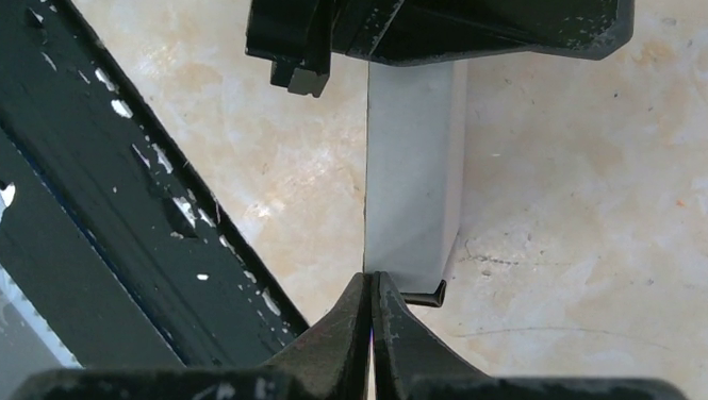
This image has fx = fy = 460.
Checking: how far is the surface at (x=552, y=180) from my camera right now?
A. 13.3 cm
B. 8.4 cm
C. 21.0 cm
C. 21.0 cm
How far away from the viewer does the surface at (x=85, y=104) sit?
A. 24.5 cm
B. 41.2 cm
A. 24.5 cm
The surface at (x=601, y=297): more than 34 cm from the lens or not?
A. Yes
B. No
B. No
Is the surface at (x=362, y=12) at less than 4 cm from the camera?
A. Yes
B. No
B. No
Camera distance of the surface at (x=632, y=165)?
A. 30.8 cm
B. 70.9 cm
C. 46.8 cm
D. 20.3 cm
D. 20.3 cm
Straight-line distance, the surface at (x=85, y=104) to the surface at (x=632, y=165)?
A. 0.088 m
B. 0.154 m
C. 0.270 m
C. 0.270 m
